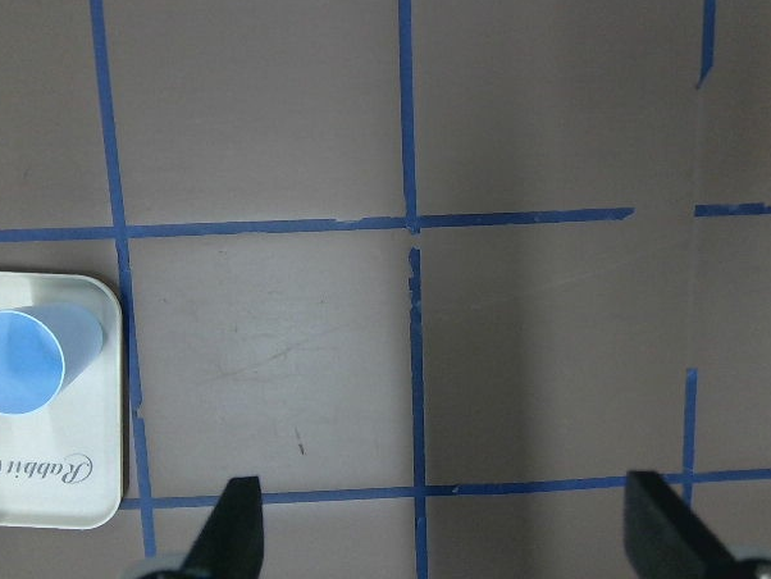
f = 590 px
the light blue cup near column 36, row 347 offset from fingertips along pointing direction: 13 inches
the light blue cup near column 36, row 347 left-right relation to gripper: Left
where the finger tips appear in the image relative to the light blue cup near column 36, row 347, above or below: Below
